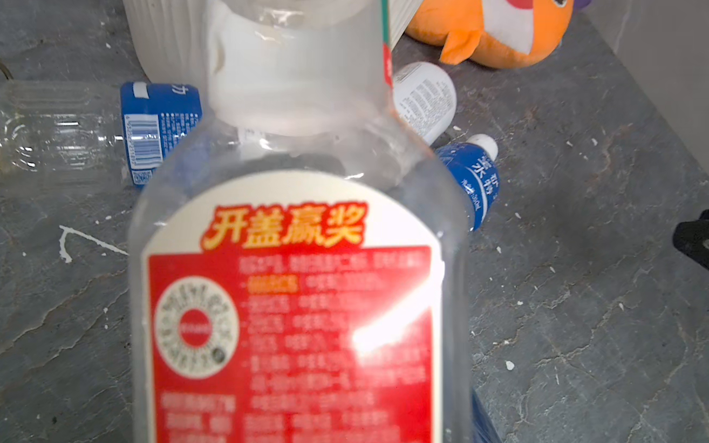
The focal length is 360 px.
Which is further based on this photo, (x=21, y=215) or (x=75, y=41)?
(x=75, y=41)

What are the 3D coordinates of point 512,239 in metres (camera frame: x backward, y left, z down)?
(-0.366, -0.147, 0.017)

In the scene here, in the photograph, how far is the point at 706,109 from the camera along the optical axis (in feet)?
1.968

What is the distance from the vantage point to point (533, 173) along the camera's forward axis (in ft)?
1.385

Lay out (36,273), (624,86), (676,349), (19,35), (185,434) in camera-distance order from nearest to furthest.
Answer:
(185,434) < (36,273) < (19,35) < (676,349) < (624,86)

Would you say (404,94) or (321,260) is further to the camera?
(404,94)

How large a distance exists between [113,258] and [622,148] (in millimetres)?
586

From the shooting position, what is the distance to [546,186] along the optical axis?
42.1cm

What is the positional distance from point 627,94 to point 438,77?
420mm

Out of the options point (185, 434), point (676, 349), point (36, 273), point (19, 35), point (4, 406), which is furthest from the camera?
point (676, 349)

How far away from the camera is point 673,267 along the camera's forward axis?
441 millimetres

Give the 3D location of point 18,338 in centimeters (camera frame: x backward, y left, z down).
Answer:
(-18.3, 19.3, 6.3)

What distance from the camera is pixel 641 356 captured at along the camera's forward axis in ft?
1.189

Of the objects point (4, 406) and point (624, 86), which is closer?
point (4, 406)

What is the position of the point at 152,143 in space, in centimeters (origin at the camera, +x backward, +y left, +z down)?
(-20.2, 12.0, -4.3)

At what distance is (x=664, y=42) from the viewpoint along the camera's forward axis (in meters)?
0.625

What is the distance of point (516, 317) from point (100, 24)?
1.403 ft

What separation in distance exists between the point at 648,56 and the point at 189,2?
0.720 m

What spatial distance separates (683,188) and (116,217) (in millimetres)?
654

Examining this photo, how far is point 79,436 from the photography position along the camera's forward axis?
0.177m

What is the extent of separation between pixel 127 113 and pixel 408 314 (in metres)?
0.216

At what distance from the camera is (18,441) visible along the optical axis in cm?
16.6

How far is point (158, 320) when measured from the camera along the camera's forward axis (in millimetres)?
48
